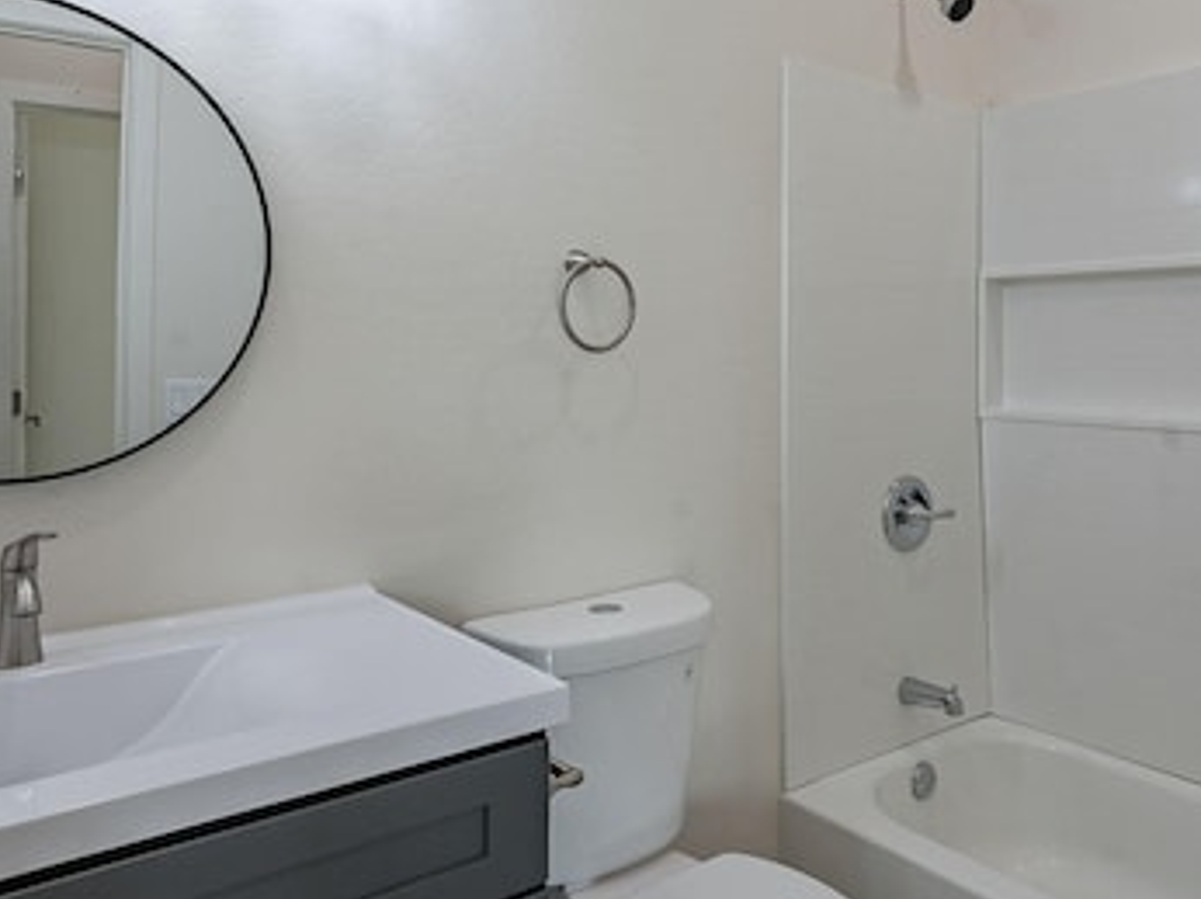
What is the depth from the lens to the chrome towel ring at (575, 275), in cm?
176.4
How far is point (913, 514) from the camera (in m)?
2.275
